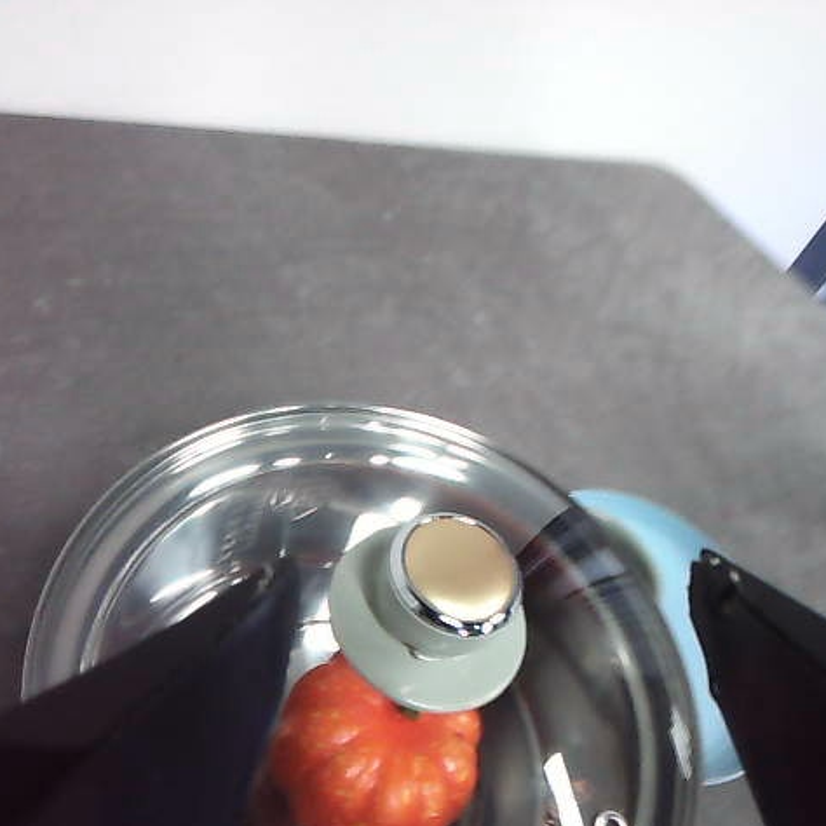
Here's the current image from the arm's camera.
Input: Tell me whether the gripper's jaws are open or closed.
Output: Open, spread apart
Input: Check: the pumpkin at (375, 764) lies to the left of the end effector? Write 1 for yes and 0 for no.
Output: 1
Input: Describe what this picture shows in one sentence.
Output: Two dark gripper jaws reach over a clear lid with a pale green and gold knob, with an orange-red pumpkin seen beneath it and a light blue object beside it on a grey table.
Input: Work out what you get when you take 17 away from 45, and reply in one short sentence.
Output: Taking 17 away from 45 leaves 28.
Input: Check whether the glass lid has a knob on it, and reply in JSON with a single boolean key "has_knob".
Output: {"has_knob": true}
